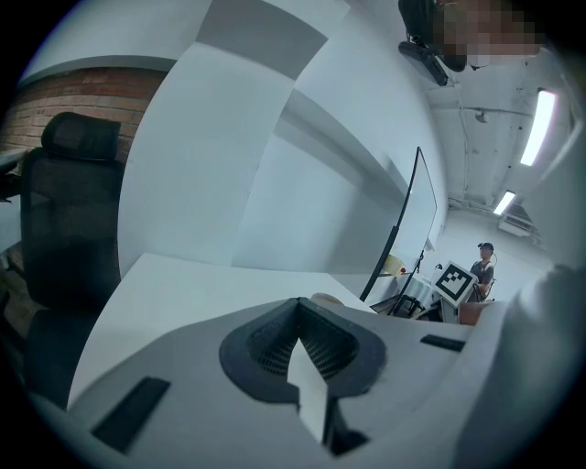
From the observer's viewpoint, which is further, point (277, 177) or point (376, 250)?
point (376, 250)

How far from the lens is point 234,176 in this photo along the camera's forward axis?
38.5cm

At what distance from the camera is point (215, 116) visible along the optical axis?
299 millimetres

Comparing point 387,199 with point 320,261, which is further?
point 387,199

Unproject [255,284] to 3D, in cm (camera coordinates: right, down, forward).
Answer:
(-11.7, 16.8, 41.7)

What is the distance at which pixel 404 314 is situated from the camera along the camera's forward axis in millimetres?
1712

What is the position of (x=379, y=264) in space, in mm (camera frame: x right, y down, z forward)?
(516, 192, 728)

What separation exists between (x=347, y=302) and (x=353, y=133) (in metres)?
0.768

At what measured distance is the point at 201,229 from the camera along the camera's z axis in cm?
38.4

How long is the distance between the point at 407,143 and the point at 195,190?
4.739ft

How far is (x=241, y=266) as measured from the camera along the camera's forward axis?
67.4 centimetres

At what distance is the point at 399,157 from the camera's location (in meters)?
0.790

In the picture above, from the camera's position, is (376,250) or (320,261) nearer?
(320,261)

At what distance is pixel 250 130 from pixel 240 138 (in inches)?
1.66

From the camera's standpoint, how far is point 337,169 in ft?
2.463

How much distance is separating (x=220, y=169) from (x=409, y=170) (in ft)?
4.558

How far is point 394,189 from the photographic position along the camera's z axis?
938 mm

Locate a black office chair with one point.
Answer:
(70, 211)
